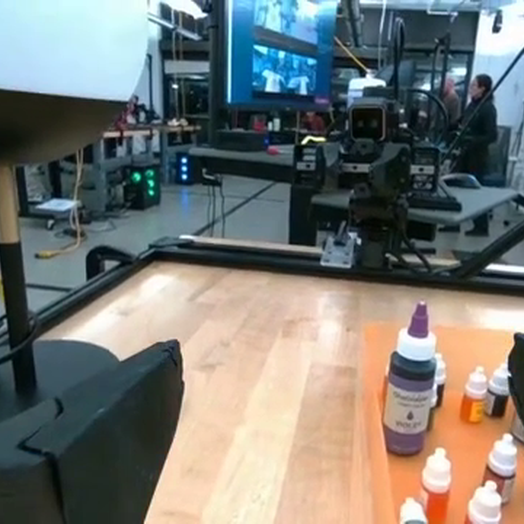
Question: Check whether the purple bottle measures more than 2 cm from side to side. Return a boolean.
Answer: True

Question: Tell me how long the purple bottle is, end to end. (Unit: centimetres) No need to be exact. Digits only.
Answer: 12

Question: Give me the range from the camera to the purple bottle. (Unit: centimetres) No need to be exact. Digits only.
Answer: 35

